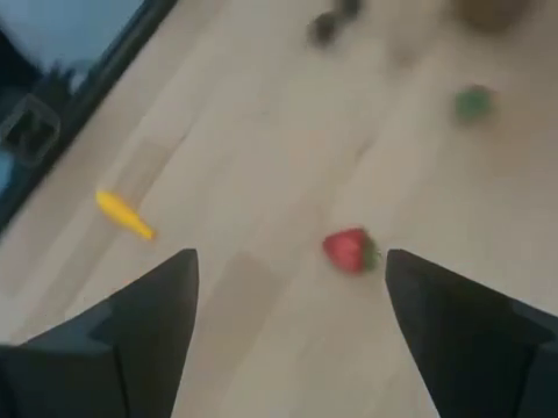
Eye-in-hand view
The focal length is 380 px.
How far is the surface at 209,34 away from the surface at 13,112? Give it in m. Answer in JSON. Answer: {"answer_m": 0.197}
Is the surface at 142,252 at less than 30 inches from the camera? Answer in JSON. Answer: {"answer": true}
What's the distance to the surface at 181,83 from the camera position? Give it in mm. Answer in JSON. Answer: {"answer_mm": 361}
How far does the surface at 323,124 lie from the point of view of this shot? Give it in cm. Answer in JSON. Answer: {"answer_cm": 33.8}
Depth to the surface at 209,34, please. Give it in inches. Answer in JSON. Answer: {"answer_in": 14.8}
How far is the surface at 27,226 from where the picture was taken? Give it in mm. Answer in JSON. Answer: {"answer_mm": 326}
